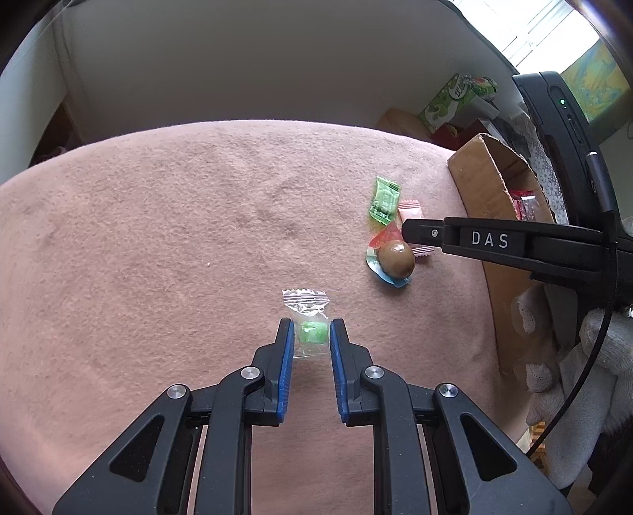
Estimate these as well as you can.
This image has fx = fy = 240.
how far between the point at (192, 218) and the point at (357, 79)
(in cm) 67.5 centimetres.
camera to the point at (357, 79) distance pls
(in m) 0.543 metres.
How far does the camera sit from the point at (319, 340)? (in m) 0.119 metres.
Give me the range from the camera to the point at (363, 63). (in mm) 488 millimetres.
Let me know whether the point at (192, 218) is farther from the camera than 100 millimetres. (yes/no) Yes.
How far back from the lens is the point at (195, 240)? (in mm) 134 millimetres.
